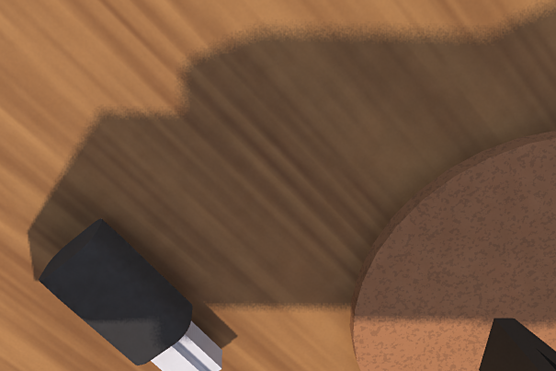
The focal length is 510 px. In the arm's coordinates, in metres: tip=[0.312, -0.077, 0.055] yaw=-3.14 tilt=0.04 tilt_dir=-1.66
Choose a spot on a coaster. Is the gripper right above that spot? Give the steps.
Coaster: at (498, 260)
Where the gripper would land: (227, 273)
Error right in the picture ~ 0.064 m
Error up in the picture ~ 0.007 m
Picture right, in the arm's axes = (cos(yaw), sin(yaw)) = (cos(-3.14), sin(-3.14)) = (-1.000, -0.002)
Picture up, in the arm's axes = (-sin(yaw), cos(yaw)) = (0.002, -1.000)
Move = error right * picture right + error up * picture up = 0.064 * (-1.000, -0.002) + 0.007 * (0.002, -1.000) = (-0.064, -0.007) m
Target = tip + move = (0.312, -0.077) + (-0.064, -0.007) = (0.248, -0.084) m
Distance to move = sqrt((-0.064)**2 + (-0.007)**2) = 0.064 m
Lined up (within 0.02 m)? 0.064 >= 0.02, so no
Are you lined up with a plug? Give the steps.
Plug: at (131, 306)
Where the gripper would land: (227, 273)
Error right in the picture ~ -0.021 m
Error up in the picture ~ 0.000 m
Picture right, in the arm's axes = (cos(yaw), sin(yaw)) = (cos(-3.14), sin(-3.14)) = (-1.000, -0.002)
Picture up, in the arm's axes = (-sin(yaw), cos(yaw)) = (0.002, -1.000)
Move = error right * picture right + error up * picture up = -0.021 * (-1.000, -0.002) + 0.000 * (0.002, -1.000) = (0.021, 0.000) m
Target = tip + move = (0.312, -0.077) + (0.021, 0.000) = (0.333, -0.077) m
Distance to move = sqrt(0.021**2 + 0.000**2) = 0.021 m
Lined up (within 0.02 m)? 0.021 >= 0.02, so no
